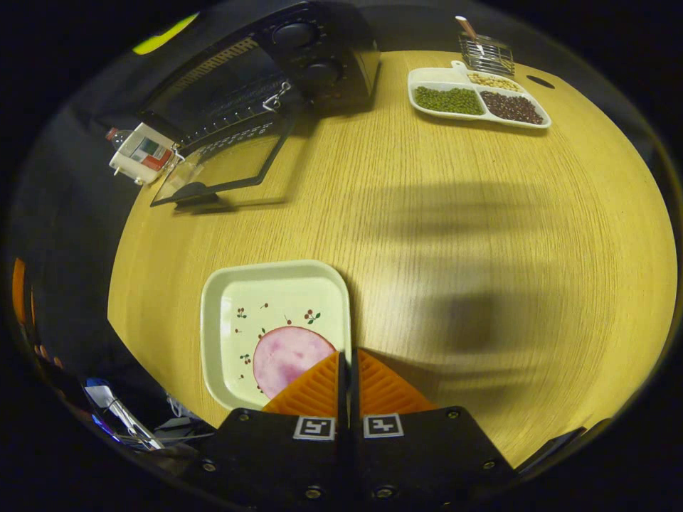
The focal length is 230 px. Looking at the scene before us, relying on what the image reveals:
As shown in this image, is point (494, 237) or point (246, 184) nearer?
point (494, 237)

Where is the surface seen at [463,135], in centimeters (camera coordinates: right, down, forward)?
(11.2, -12.8, 16.1)

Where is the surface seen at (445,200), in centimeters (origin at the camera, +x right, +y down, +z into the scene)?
(7.7, -4.7, 15.2)

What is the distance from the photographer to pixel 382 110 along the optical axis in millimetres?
206

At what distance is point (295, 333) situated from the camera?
0.155 m

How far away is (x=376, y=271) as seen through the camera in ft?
0.509

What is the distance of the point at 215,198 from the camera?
22.0cm

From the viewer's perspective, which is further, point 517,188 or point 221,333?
point 221,333

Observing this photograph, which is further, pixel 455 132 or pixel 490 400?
pixel 455 132

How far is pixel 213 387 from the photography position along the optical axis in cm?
15.1

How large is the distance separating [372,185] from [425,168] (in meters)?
0.048

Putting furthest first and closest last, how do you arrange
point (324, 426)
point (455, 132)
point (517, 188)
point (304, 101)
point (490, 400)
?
1. point (304, 101)
2. point (455, 132)
3. point (517, 188)
4. point (490, 400)
5. point (324, 426)

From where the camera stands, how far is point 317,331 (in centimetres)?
15.3

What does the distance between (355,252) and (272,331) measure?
93 mm

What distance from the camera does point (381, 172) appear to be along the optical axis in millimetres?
179

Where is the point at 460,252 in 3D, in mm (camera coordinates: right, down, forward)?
(79, -3, 137)

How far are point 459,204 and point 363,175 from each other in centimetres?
8.4

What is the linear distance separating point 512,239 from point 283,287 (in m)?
0.175

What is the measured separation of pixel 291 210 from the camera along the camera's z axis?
7.89 inches

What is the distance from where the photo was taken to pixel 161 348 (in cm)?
22.0

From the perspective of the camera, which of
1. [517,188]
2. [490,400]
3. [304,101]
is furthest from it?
[304,101]

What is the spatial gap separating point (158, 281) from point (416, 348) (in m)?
0.349

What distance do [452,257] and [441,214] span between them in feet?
0.122
